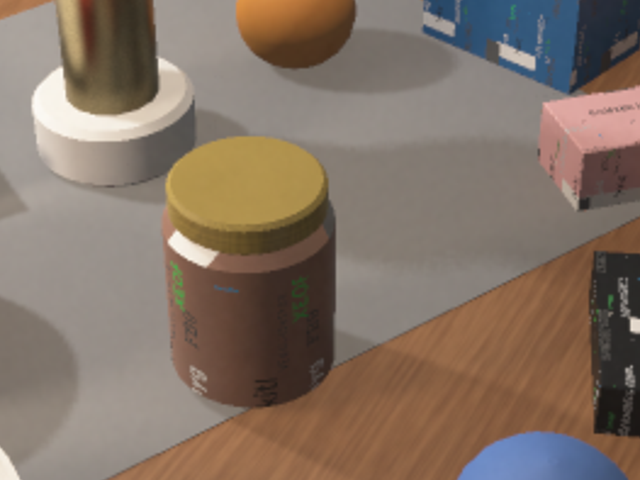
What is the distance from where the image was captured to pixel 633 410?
633 mm

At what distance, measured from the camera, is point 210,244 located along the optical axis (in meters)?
0.596

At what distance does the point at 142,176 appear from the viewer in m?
0.771

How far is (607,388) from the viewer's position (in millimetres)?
627

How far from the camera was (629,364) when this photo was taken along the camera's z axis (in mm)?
637

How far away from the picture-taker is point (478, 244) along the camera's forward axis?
0.739 meters

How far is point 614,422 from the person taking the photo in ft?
2.092

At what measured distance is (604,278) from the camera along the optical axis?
26.74 inches
